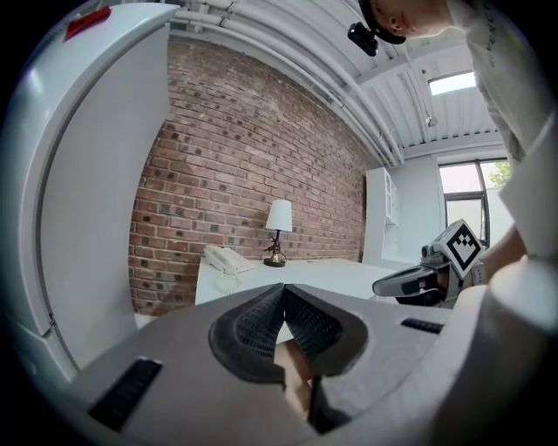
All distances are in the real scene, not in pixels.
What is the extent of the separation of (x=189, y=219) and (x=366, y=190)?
206.2cm

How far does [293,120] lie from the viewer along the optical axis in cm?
96.6

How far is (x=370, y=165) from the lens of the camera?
1794 millimetres

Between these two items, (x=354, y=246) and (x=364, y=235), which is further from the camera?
(x=364, y=235)

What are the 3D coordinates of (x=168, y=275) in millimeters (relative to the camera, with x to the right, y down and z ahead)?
(-585, 284, 539)

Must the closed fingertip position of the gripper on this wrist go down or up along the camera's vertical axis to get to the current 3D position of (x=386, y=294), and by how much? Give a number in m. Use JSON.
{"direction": "down", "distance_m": 0.070}

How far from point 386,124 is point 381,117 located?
635mm

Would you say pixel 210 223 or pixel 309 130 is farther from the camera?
pixel 309 130

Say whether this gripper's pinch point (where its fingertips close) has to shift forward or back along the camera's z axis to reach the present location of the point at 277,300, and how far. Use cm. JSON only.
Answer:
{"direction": "back", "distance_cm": 2.2}

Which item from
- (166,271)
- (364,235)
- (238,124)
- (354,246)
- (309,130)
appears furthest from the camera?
(364,235)

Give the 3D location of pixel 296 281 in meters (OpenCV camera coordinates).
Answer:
(0.066, 0.253, 0.522)

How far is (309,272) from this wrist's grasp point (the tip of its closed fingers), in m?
0.635

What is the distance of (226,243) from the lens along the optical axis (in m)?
0.713

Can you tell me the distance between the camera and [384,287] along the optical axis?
175 mm

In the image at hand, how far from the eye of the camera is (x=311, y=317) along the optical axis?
0.066 metres

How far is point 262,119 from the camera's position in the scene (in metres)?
0.817

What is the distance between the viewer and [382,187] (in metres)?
1.357

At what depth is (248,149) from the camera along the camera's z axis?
770mm

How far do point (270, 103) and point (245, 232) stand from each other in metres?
1.031

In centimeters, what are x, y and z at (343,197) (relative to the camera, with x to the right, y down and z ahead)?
(67.2, -26.3, 132.0)

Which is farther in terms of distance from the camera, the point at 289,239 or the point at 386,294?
the point at 289,239

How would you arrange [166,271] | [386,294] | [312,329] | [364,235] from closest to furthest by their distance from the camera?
[312,329]
[386,294]
[166,271]
[364,235]

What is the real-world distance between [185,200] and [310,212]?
0.880 metres

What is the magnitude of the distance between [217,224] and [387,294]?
0.749m

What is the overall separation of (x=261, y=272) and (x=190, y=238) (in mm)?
411

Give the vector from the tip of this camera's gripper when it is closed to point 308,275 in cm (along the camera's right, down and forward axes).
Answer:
(13.0, 21.6, 50.9)

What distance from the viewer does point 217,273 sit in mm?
462
